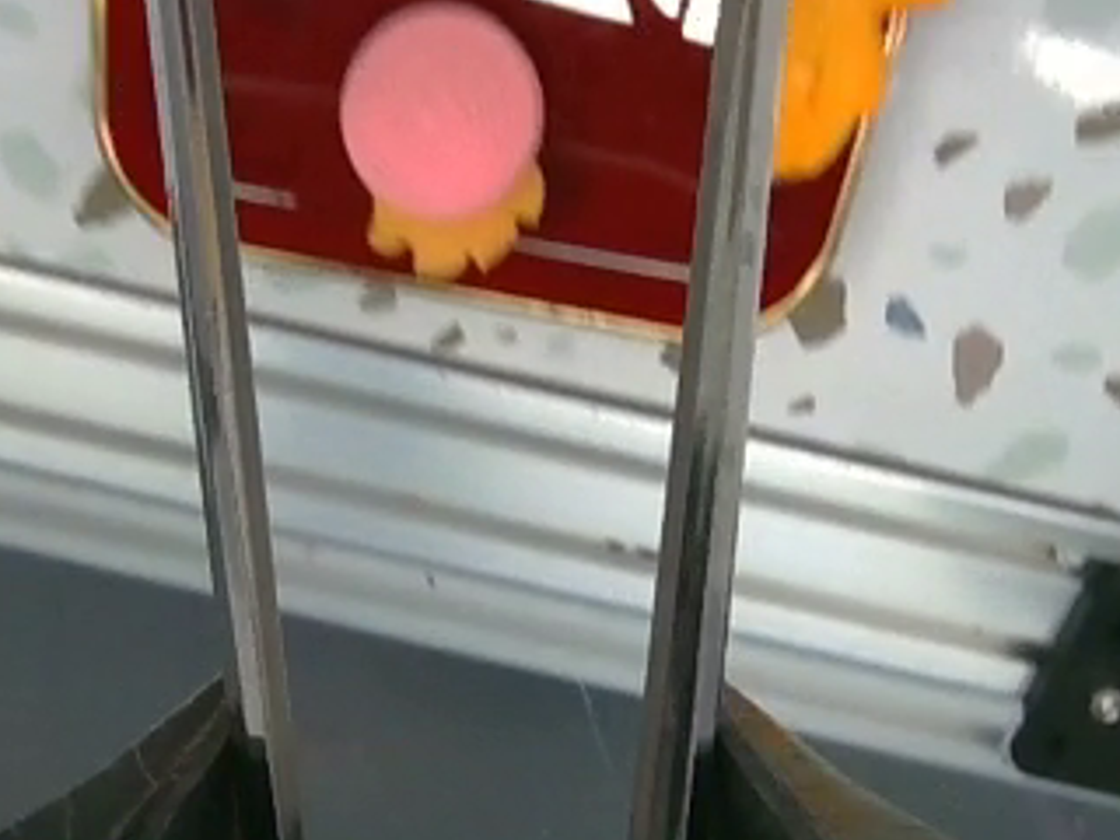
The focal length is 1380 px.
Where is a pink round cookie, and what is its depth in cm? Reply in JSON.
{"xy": [439, 85], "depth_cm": 29.4}
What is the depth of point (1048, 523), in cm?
35.3
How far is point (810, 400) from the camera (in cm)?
34.4
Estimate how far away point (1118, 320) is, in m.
0.321
